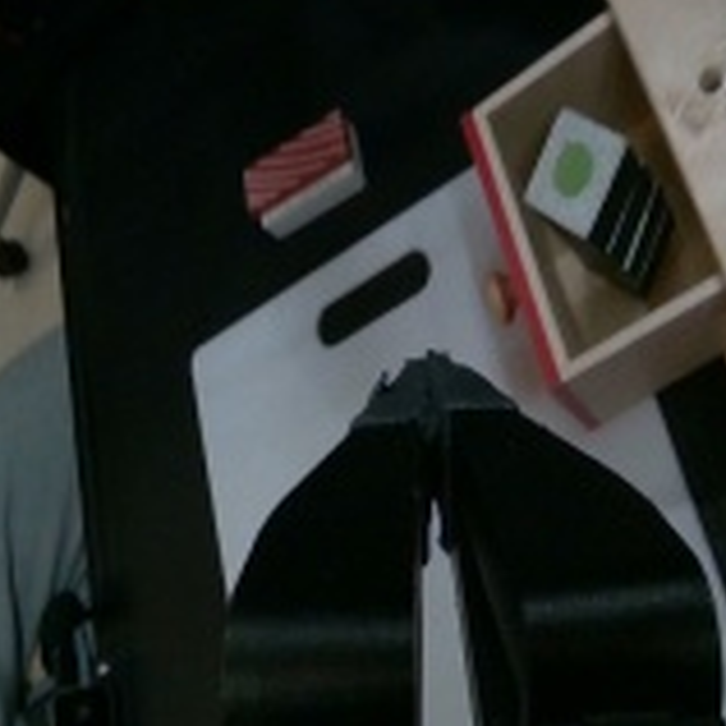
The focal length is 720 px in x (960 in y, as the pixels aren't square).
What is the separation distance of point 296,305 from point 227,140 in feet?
0.349

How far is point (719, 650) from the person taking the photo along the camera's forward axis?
7.1 cm

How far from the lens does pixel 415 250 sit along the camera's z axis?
0.419m

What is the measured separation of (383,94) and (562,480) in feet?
1.227

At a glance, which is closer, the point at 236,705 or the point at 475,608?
the point at 236,705

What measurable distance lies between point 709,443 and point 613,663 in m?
0.306

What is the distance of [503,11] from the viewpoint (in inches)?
16.15

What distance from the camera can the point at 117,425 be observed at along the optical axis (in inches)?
19.80

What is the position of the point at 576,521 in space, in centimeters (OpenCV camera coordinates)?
(2.5, 1.4, 8.3)

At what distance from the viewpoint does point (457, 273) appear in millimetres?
408

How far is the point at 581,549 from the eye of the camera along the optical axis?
0.079 metres

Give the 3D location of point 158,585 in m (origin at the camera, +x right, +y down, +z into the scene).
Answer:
(-0.131, 0.107, 0.474)

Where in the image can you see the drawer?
(521, 255)

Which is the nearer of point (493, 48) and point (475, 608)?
point (475, 608)

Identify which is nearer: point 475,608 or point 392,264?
point 475,608

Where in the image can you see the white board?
(300, 457)

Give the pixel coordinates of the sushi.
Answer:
[613,195]

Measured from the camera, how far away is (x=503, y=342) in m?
0.392

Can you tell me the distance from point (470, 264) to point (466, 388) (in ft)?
0.939

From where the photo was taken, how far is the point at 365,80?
0.446m
